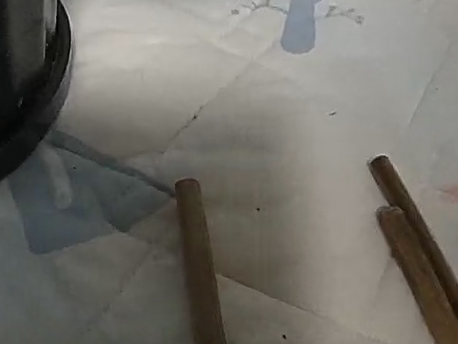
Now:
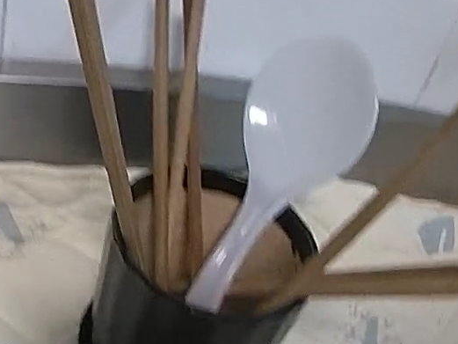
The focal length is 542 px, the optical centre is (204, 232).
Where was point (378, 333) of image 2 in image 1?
[316, 4]
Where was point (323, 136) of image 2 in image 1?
out of view
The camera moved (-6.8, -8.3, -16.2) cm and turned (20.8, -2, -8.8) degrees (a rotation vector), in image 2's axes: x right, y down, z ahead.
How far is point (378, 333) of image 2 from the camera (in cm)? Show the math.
In image 1: (316, 4)
Lens distortion: too large to triangulate
Depth by eye ~ 38.8 cm
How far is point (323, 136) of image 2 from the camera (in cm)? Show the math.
In image 1: out of view, so can't triangulate
Depth by eye ~ 27.8 cm
